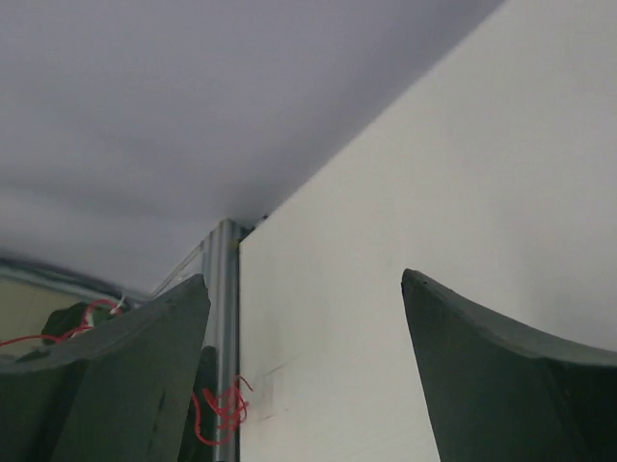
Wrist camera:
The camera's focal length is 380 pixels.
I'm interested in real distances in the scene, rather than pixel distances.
[request] How far off is pixel (202, 168) from pixel (228, 199)?
[reply] It comes to 6.8 cm.
[request] How far from pixel (239, 48) is pixel (217, 370)?
[reply] They're about 36.6 cm apart.
[request] What distance is pixel (239, 48) from the camera at?
[reply] I'd estimate 41.0 cm.
[request] What's the camera depth reading for pixel (202, 168)?
[reply] Somewhere near 52.8 cm.
[request] What's the distance from my viewpoint to pixel (228, 199)?
[reply] Roughly 57.8 cm.
[request] Straight-line distance, pixel (313, 249) to pixel (454, 163)?
[reply] Around 16.8 cm.
[request] which of pixel (454, 163) and pixel (313, 249) does the camera see from farther away
[reply] Pixel (313, 249), I'd say.
[request] How far away does pixel (47, 111) sit from the point where this was shot?
[reply] Close to 43.7 cm.
